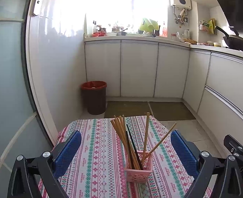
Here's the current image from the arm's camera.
I'm checking: the pink basket near column 138, row 172 further than 45 centimeters from the camera? (Y/N)
N.
How far is it from the pink basket near column 138, row 172 over to the chopsticks near column 126, row 141 in centimetres? Reply in plain English.
About 9.9 centimeters apart.
Tell me how far into the scene the red-lined bin near column 93, row 97 sits, measured from the camera. (Unit: centimetres) Reply in plain English.
It's about 106.6 centimeters away.
Give me the depth of the chopsticks near column 126, row 141. (Unit: centimetres) Reply in plain English.
Close to 29.4 centimeters.
Tell me the distance from the viewpoint to pixel column 82, row 145. (Unit: centimetres) Reply in plain English.
Roughly 45.8 centimeters from the viewpoint.
the depth at the small bench near column 94, row 164 in centimetres? Reply in plain English.
The small bench near column 94, row 164 sits about 37.0 centimeters away.
If you measured straight from pixel column 99, row 115 to the small bench near column 94, row 164 with a ruler, what would you get in centimetres? Reply in plain English.
Just about 79.3 centimeters.
I'd like the distance from the camera to pixel column 135, row 96. (Unit: centimetres) Reply in plain English.
135.9 centimeters or so.
